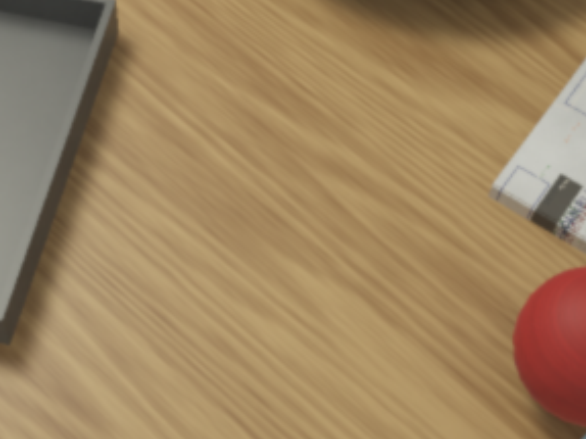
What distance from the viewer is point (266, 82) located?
25.19 inches

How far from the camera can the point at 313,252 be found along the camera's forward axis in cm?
58.9

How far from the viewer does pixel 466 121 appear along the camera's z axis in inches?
25.00

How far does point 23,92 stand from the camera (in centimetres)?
62.3

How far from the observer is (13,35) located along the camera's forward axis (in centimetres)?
64.2

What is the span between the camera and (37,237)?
1.857 ft

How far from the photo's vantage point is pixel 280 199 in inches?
23.76
